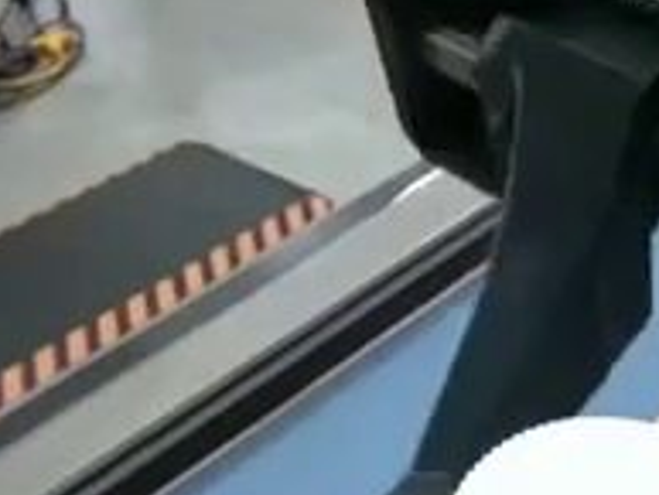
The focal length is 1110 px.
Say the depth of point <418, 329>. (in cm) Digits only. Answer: 56.4
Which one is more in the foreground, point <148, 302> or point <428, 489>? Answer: point <428, 489>
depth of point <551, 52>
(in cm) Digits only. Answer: 16.1
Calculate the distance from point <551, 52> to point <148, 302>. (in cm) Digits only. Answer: 192.2
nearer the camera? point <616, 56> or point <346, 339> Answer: point <616, 56>
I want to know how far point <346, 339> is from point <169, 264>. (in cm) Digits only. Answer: 161.3
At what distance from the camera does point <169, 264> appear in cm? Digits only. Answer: 213.8
